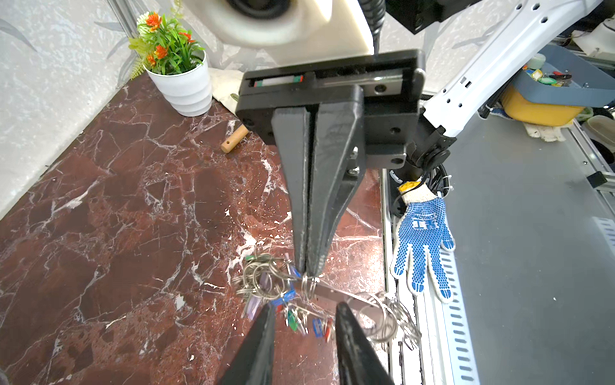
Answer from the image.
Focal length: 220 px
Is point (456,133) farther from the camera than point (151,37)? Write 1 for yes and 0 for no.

0

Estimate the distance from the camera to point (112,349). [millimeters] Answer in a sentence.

The camera is 313 mm from point (112,349).

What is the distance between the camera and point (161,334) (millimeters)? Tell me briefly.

Maybe 325 mm.

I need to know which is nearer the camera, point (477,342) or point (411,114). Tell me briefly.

Going with point (411,114).

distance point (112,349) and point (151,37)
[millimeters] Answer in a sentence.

I get 512 mm.

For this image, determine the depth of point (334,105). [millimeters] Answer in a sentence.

Point (334,105) sits about 104 mm away.

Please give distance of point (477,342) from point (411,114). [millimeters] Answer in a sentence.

The distance is about 410 mm.

